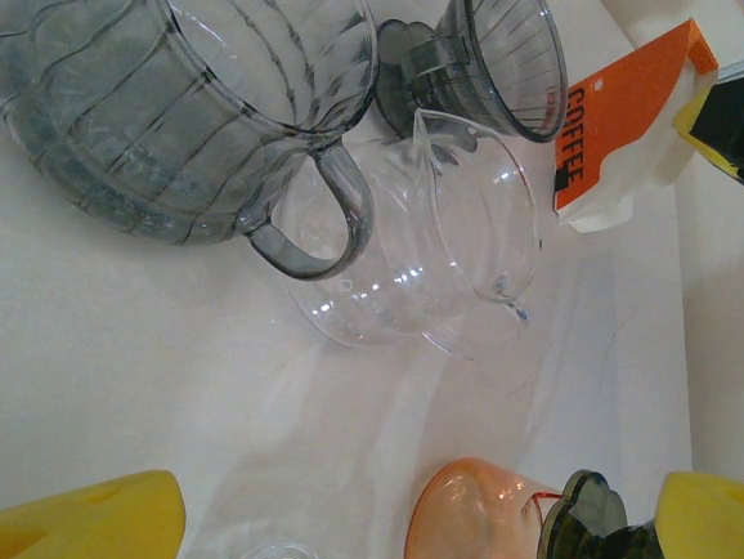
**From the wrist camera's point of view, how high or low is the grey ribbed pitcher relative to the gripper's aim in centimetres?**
up 6.0 cm

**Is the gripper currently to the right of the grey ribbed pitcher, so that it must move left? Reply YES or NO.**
YES

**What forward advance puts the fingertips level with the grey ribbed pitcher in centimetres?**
around 7.9 cm

